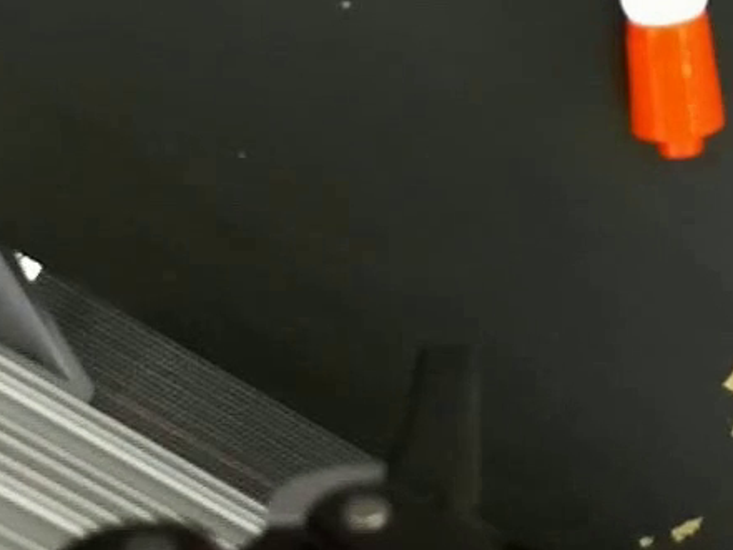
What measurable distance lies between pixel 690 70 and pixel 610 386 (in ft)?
0.263

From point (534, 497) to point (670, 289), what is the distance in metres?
0.064

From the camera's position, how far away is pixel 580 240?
0.266 meters

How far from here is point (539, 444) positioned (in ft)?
0.949

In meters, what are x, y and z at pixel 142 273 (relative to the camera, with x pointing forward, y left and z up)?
(0.277, 0.047, 0.001)

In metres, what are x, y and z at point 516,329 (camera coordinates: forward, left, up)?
(0.276, -0.034, -0.012)

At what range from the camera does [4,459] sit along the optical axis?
222 millimetres

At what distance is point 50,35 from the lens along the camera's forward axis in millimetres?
255

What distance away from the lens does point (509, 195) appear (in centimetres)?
26.2

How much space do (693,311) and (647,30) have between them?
0.230ft

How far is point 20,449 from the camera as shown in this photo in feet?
0.742

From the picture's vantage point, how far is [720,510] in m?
0.294

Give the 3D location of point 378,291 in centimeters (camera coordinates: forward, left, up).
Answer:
(27.5, -0.3, -0.4)

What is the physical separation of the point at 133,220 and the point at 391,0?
73 millimetres

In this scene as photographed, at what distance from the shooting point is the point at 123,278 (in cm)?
27.7

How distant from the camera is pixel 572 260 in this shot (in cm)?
26.8

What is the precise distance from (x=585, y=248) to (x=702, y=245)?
1.03 inches
